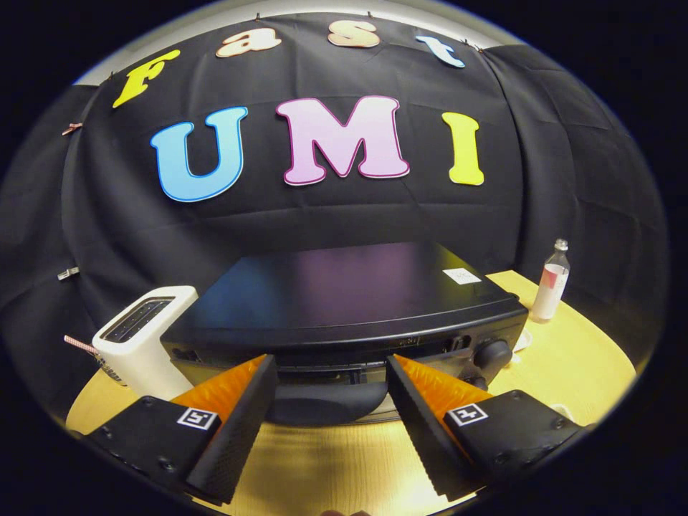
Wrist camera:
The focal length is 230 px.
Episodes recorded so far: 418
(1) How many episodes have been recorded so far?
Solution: 418 episodes
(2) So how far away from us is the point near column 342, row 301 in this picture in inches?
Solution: ~7.7in
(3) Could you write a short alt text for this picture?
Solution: A wide-angle view past two gripper fingers shows a black appliance in front of a dark curtain with colorful letters.
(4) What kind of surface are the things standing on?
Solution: A light wooden table
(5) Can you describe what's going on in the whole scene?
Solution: Two black and orange gripper fingers reach toward a black, boxy appliance on a light wooden table. A white toaster-like object stands to the left and a clear bottle with a pale label to the right. Behind them, colorful letters spelling "Fast UMI" hang on a black curtain.
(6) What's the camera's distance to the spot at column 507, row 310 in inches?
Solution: ~6.0in
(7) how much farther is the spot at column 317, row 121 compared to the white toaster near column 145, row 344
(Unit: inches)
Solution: ~14.5in
